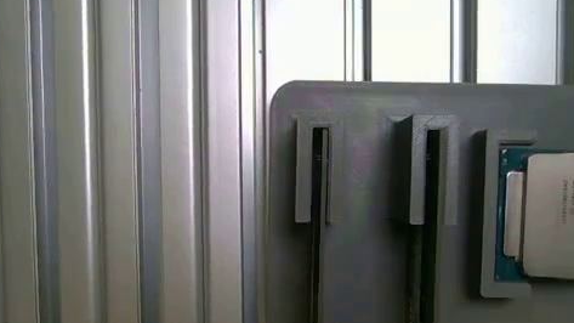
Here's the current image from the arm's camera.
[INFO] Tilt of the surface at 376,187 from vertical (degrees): 89
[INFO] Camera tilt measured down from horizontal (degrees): 86
